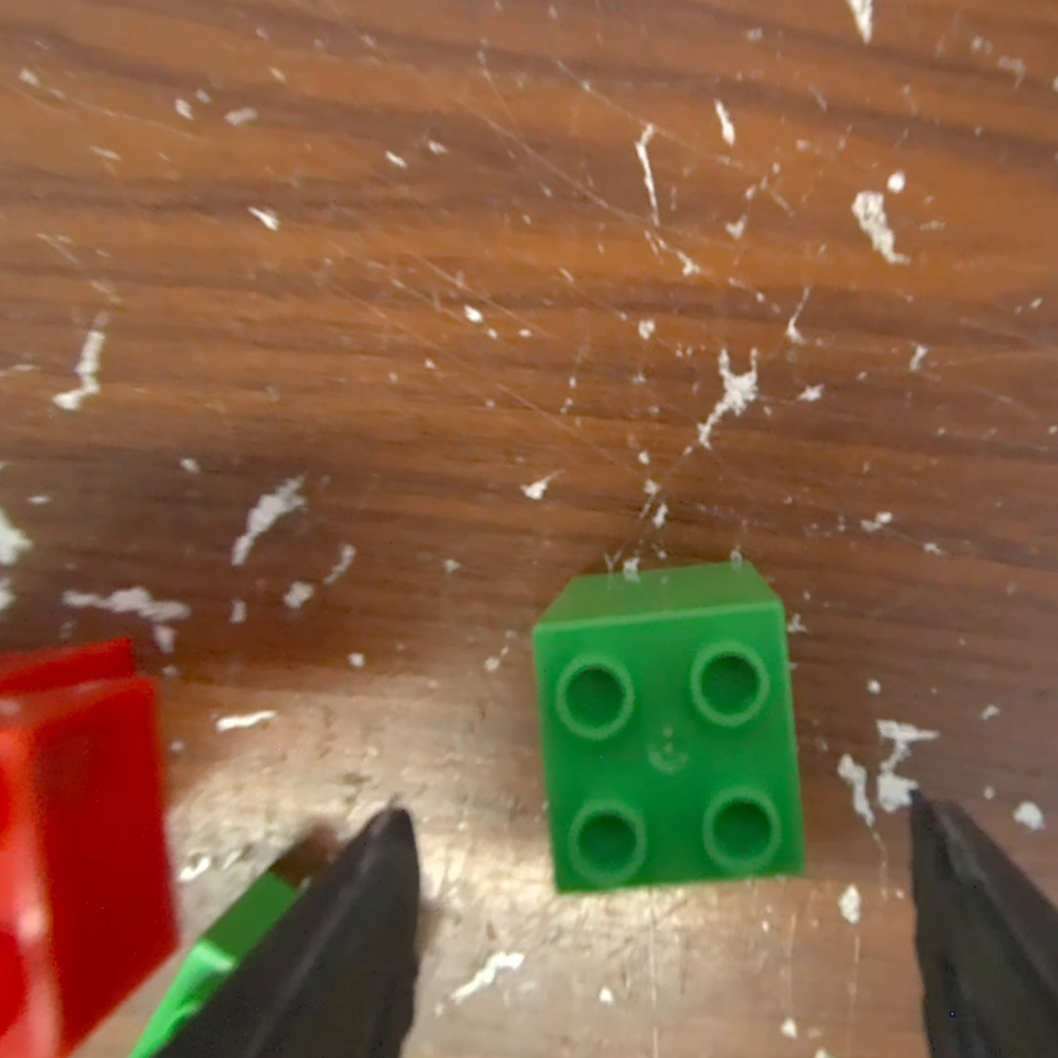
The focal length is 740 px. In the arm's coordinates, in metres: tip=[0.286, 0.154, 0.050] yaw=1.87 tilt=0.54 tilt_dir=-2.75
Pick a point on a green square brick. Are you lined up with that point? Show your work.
Green square brick: at (672, 731)
Going straight down, the gripper lands at: (645, 856)
Offset right in the image ≈ 0.003 m
Offset up in the image ≈ 0.018 m
Image right, in the arm's axes = (cos(yaw), sin(yaw)) = (cos(1.87), sin(1.87)) = (-0.295, 0.956)
Image up, in the arm's axes = (-sin(yaw), cos(yaw)) = (-0.956, -0.295)
Move = offset right · image right + offset up · image up = 0.003 · (-0.295, 0.956) + 0.018 · (-0.956, -0.295) = (-0.018, -0.002) m
Goal = tip + move = (0.286, 0.154) + (-0.018, -0.002) = (0.268, 0.152) m
Distance to move = √((-0.018)² + (-0.002)²) = 0.018 m
Lined up (within 0.02 m)? 0.018 < 0.02, so yes
